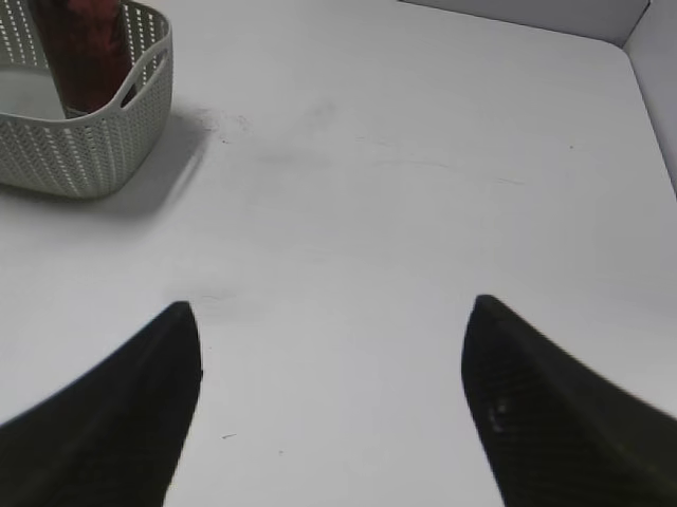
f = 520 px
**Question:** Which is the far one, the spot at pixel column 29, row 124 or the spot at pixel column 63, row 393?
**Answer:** the spot at pixel column 29, row 124

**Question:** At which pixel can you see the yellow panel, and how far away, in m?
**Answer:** yellow panel not found

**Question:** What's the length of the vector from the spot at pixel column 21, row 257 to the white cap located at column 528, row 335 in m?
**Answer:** no white cap in view

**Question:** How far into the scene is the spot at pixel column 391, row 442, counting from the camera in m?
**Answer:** 0.310m

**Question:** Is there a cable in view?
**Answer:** no

